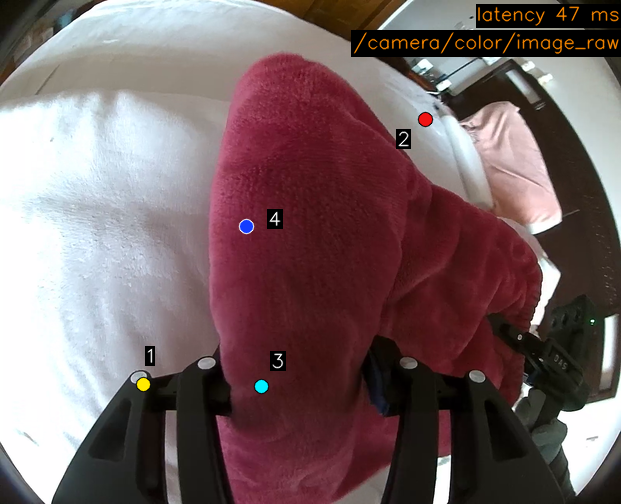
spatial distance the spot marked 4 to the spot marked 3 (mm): 50
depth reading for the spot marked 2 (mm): 833
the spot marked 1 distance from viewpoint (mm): 60
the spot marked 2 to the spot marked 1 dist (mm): 1148
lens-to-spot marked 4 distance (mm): 71
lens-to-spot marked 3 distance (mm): 67
